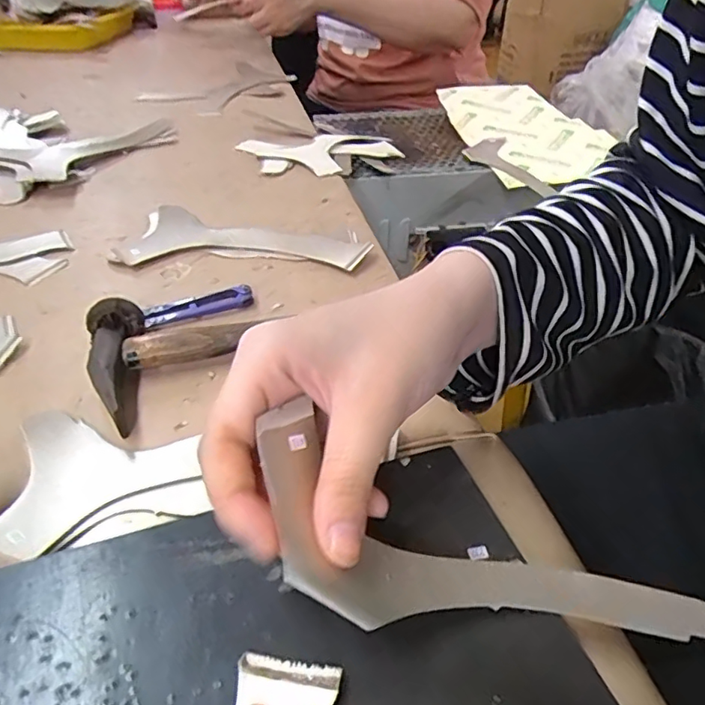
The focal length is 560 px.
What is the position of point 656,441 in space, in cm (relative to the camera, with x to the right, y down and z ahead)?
(24.5, 7.2, 45.2)

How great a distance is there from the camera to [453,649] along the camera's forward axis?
0.197 meters

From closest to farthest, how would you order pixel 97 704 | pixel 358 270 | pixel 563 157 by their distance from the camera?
pixel 97 704
pixel 358 270
pixel 563 157

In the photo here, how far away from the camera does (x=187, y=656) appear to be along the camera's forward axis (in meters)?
0.194

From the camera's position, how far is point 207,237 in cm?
45.0

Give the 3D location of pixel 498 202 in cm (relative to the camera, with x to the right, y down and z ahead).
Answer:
(16.8, -17.2, 64.9)

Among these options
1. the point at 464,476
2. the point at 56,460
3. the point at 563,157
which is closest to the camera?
the point at 464,476

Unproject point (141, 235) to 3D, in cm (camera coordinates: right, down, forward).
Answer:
(-17.6, -9.7, 47.3)

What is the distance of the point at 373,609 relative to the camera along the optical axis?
0.597 ft

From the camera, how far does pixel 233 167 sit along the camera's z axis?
1.877ft

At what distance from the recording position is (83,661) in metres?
0.190

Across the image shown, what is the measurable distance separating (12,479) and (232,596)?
0.497 ft

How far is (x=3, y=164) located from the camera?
1.817ft

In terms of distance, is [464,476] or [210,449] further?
[464,476]

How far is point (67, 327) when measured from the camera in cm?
37.5

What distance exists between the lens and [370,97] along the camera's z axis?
1027 mm

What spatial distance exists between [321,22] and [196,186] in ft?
2.198

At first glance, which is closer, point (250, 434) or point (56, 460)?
point (250, 434)

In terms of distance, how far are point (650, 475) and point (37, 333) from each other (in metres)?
0.446

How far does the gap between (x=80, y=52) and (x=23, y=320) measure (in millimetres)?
812

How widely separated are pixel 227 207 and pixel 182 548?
1.159ft

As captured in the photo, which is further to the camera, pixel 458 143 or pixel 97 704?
pixel 458 143

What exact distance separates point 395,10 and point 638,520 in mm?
877
